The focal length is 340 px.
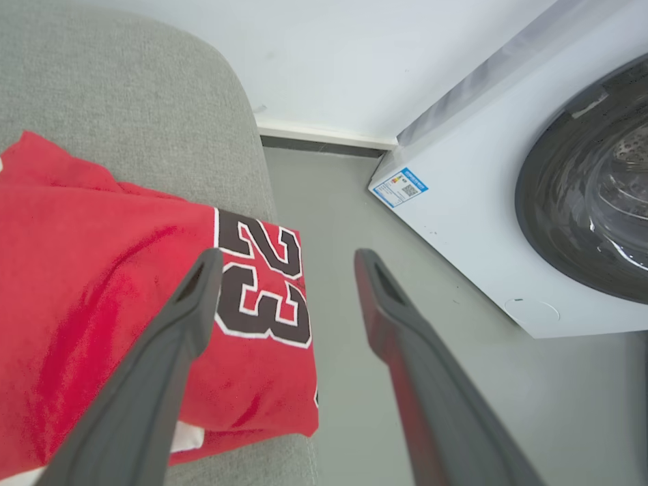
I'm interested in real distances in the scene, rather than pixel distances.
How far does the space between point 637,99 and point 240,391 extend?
0.58 meters

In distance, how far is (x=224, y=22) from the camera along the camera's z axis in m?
0.42

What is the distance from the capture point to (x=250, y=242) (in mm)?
204

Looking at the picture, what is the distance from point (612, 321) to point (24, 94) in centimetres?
112.6

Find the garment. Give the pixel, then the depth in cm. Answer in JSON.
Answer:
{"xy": [33, 297], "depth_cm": 12.0}

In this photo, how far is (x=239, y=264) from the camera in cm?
19.2

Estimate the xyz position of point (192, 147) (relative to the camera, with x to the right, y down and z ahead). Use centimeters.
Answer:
(-9.7, -7.1, 23.5)

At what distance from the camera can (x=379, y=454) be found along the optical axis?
1.940 feet

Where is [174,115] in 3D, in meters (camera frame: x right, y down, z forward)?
(-0.111, -0.095, 0.235)

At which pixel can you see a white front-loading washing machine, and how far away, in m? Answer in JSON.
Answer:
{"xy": [531, 201], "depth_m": 0.639}

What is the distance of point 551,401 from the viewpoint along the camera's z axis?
906 mm

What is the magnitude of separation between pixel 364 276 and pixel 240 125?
0.728ft

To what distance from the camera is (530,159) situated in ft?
1.94

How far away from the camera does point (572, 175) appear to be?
0.56m

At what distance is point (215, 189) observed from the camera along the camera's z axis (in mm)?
233

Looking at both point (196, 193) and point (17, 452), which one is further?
point (196, 193)

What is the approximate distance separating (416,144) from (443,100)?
0.309 ft

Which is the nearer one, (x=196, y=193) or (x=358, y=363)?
(x=196, y=193)

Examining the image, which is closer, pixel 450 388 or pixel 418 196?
pixel 450 388
